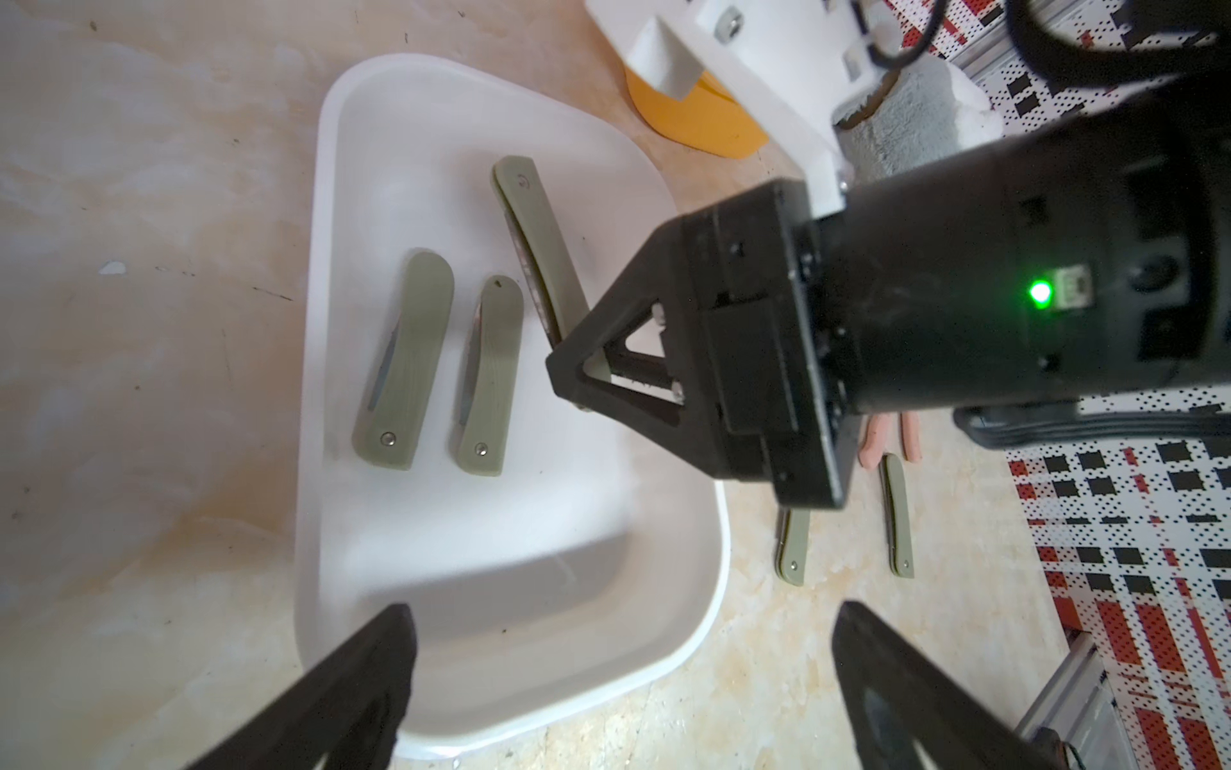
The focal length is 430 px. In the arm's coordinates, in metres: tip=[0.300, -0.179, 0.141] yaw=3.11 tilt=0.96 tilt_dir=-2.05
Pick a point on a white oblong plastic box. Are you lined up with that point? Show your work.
White oblong plastic box: at (507, 533)
Going straight down, the gripper lands at: (472, 588)
Error right in the image ≈ 0.013 m
Error up in the image ≈ 0.022 m
Image right, in the arm's axes = (cos(yaw), sin(yaw)) = (cos(3.11), sin(3.11)) = (-1.000, 0.032)
Image up, in the arm's axes = (-sin(yaw), cos(yaw)) = (-0.032, -1.000)
Move = error right * image right + error up * image up = 0.013 * (-1.000, 0.032) + 0.022 * (-0.032, -1.000) = (-0.014, -0.022) m
New position = tip + move = (0.300, -0.179) + (-0.014, -0.022) = (0.286, -0.201) m
Length of the move = sqrt((-0.014)^2 + (-0.022)^2) = 0.026 m
Lined up (within 0.02 m)? 0.026 >= 0.02, so no
